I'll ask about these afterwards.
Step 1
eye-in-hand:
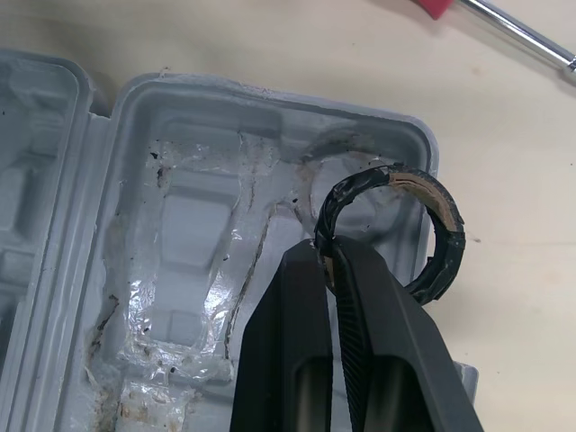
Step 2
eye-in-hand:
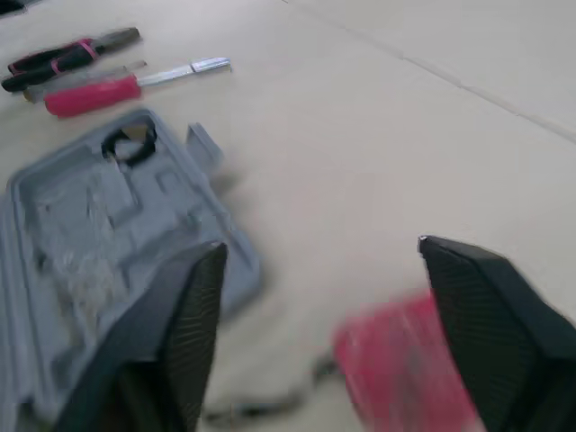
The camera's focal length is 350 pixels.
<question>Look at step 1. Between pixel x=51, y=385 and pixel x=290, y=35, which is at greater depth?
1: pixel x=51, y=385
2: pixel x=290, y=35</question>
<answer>2</answer>
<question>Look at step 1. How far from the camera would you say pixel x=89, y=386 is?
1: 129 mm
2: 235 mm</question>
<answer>1</answer>
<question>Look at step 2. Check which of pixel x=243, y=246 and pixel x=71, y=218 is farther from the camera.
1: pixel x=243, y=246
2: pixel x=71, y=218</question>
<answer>2</answer>
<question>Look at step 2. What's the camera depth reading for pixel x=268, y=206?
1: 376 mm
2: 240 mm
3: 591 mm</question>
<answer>2</answer>
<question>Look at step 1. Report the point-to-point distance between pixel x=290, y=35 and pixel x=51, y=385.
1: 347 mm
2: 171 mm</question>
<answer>2</answer>
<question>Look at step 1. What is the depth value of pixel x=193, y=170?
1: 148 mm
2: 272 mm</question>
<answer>1</answer>
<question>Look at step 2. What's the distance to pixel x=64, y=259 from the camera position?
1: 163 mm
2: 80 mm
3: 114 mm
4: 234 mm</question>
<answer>4</answer>
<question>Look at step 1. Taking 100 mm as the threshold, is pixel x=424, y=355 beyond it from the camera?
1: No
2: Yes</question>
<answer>1</answer>
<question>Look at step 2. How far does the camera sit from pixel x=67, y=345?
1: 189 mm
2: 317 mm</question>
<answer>1</answer>
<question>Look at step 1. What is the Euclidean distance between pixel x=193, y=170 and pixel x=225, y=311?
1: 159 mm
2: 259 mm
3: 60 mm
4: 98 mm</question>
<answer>3</answer>
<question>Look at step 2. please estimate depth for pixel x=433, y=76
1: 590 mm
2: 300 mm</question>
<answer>2</answer>
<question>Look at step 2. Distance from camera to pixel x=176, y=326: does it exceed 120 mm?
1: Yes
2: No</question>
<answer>2</answer>
